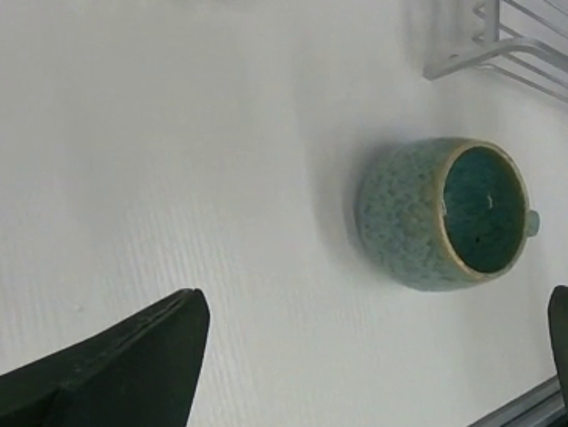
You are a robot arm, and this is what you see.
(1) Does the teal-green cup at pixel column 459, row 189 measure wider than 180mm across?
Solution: nope
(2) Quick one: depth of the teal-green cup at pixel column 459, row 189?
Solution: 44.5cm
